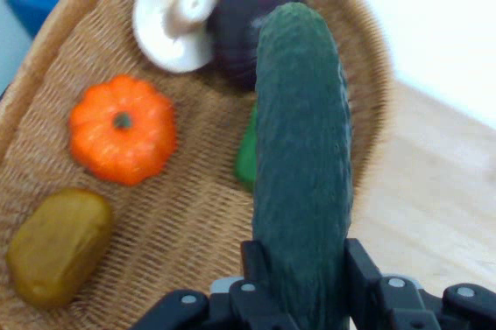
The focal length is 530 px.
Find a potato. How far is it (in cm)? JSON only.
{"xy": [57, 248], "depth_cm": 38.0}
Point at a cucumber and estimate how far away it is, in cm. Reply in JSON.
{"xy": [301, 175], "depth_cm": 16.6}
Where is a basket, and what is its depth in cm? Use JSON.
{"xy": [22, 140], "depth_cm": 40.8}
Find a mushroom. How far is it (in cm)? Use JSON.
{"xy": [172, 36], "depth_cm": 41.8}
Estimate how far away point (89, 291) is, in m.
0.42
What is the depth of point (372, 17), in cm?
39.0
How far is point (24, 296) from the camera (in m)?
0.38
